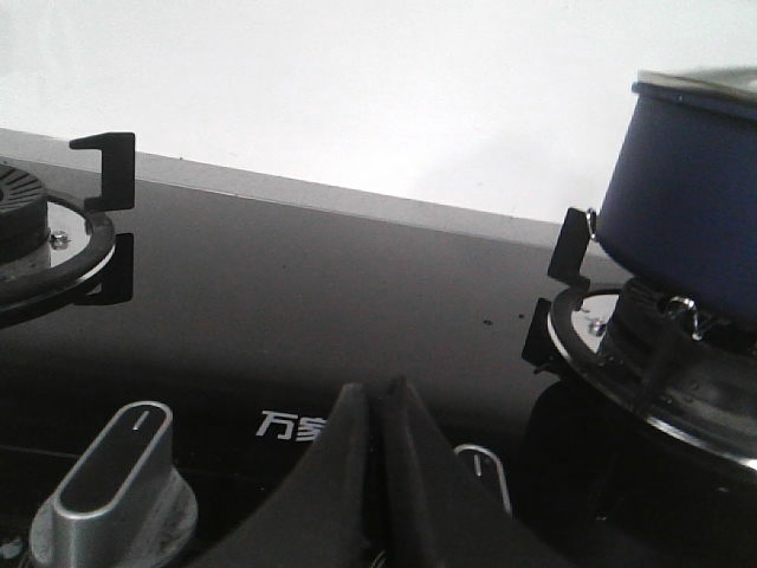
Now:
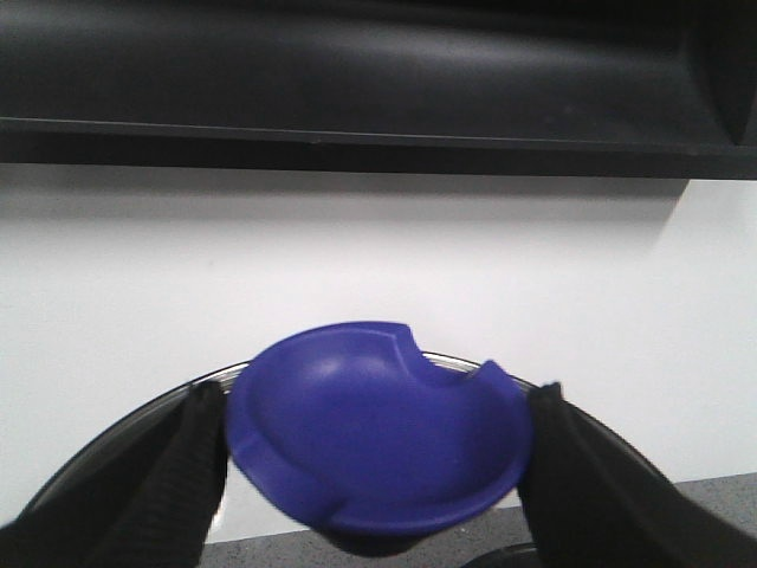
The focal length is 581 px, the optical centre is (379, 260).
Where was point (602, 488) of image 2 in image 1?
on the gripper
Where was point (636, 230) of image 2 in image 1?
out of view
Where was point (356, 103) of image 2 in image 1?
out of view
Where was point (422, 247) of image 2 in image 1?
out of view
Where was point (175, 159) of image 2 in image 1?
out of view
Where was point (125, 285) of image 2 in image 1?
out of view
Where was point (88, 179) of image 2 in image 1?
out of view
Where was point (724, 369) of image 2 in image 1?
out of view
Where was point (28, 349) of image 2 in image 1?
out of view
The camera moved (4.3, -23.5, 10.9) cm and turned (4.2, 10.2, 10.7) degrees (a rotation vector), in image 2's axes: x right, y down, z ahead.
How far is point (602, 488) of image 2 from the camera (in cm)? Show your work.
In image 1: it moves with the camera, so can't triangulate
Depth ≈ 8.0 cm
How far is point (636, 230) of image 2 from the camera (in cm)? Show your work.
In image 1: out of view, so can't triangulate
Depth ≈ 46.6 cm
